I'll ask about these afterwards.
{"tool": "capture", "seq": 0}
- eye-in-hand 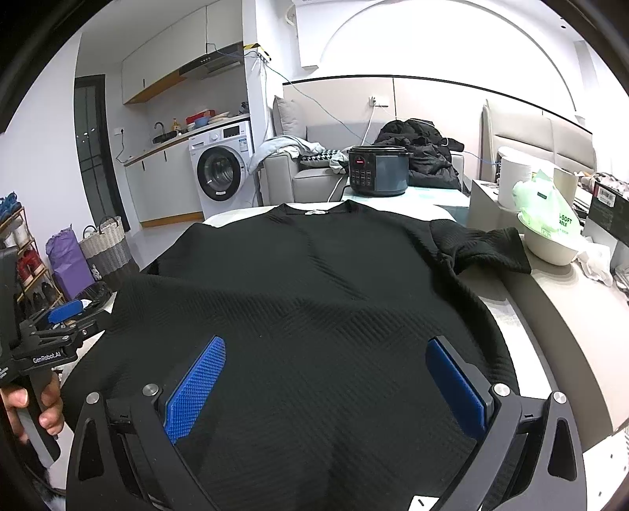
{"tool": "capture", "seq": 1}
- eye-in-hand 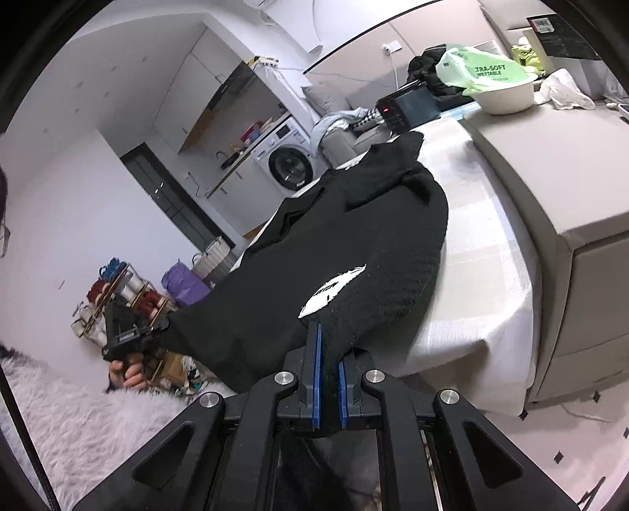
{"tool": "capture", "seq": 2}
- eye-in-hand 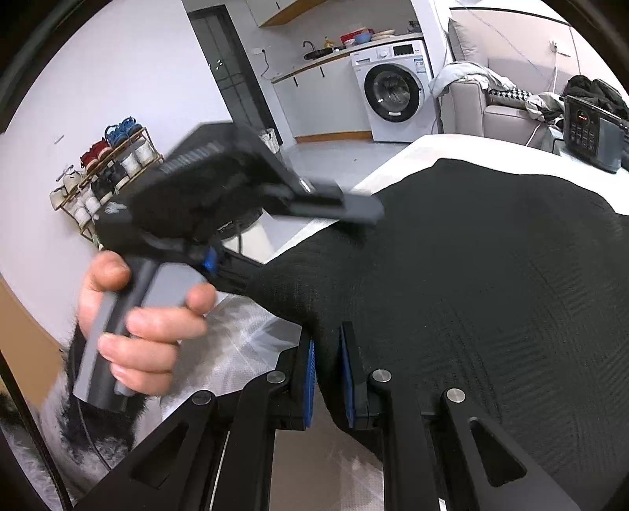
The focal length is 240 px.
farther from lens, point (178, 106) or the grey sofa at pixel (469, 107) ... point (178, 106)
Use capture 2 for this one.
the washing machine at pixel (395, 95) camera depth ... 163 centimetres
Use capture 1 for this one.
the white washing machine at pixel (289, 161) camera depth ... 251 centimetres
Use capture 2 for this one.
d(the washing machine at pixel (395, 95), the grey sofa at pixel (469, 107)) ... 79 centimetres
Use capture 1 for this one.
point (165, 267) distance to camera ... 208 centimetres
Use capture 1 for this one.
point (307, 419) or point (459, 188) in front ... point (307, 419)
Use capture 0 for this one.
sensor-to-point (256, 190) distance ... 221 centimetres
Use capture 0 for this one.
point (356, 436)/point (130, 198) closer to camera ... point (356, 436)
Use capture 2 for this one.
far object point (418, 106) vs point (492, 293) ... point (418, 106)
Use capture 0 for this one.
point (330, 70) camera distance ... 201 centimetres
